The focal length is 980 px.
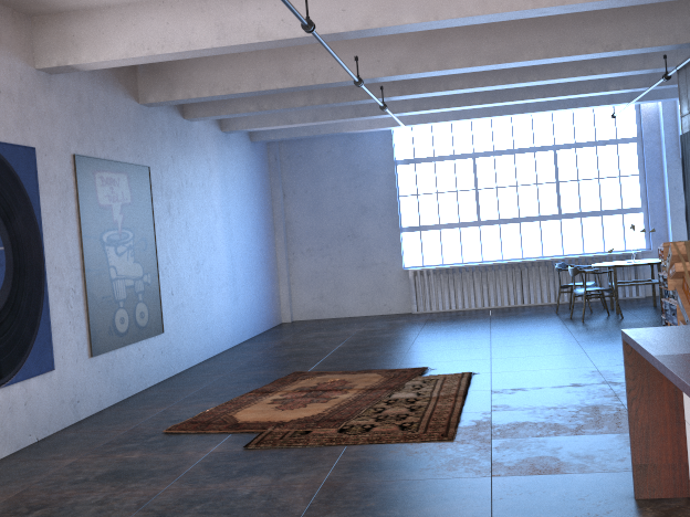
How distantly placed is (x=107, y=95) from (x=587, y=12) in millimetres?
5583

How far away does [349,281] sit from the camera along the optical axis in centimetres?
1929

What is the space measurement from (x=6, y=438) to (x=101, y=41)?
3.76 meters

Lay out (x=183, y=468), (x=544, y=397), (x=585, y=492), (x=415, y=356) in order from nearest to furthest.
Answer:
(x=585, y=492) → (x=183, y=468) → (x=544, y=397) → (x=415, y=356)

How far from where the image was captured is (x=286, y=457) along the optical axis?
7325 millimetres

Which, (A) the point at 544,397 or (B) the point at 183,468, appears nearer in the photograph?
(B) the point at 183,468

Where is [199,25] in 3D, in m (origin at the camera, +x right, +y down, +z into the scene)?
(-1.36, -2.17, 9.08)

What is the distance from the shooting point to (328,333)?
16466 mm

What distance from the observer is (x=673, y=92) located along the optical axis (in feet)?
54.9

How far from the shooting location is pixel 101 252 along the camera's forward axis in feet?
34.6

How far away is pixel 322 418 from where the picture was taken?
8688 mm

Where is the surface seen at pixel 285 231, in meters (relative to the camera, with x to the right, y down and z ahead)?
(-1.18, -0.54, 19.43)

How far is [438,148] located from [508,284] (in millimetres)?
2953

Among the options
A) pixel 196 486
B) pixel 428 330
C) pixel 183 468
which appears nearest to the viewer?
pixel 196 486

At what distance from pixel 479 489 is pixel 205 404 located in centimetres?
463

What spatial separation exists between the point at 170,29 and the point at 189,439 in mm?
3786

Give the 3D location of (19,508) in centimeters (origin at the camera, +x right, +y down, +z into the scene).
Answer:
(-216, 166, 644)

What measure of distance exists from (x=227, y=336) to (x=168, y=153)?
3.45 m

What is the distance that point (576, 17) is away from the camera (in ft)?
37.2

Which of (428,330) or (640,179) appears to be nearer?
(428,330)

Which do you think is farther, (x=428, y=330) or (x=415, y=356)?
(x=428, y=330)

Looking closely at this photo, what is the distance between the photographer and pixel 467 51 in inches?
454

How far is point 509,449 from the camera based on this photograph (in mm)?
7051
